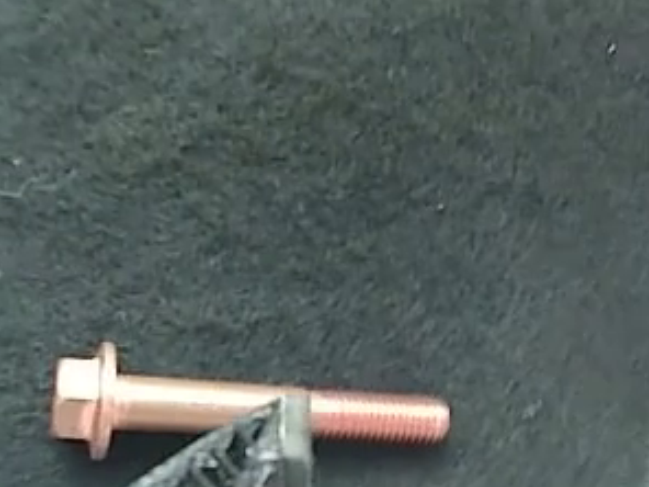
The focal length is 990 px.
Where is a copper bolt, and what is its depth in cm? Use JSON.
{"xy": [97, 404], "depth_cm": 17.8}
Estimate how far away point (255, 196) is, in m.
0.20
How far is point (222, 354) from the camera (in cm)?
18.9
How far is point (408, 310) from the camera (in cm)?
20.5
